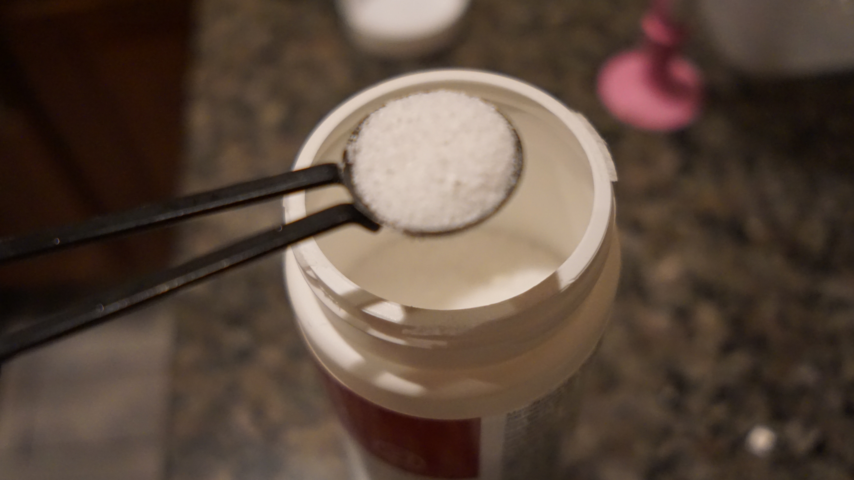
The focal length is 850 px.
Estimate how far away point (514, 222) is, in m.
0.22
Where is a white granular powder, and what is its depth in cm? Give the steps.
Pixel: (434, 162)
Edges: (352, 172), (519, 152)
Size in pixels = sqrt((519 - 352)**2 + (172 - 152)**2) = 168 px
Actual size ~ 3.3 cm
Depth = focal length * actual size / size in pixels = 850 * 3.3 / 168 = 16.7 cm
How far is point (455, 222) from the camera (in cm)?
15.7
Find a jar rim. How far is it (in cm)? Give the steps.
Pixel: (395, 313)
Edges: (306, 277), (608, 154)
Size in pixels = sqrt((608 - 306)**2 + (277 - 154)**2) = 326 px
Actual size ~ 6.2 cm
Depth = focal length * actual size / size in pixels = 850 * 6.2 / 326 = 16.2 cm
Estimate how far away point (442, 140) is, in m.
0.17
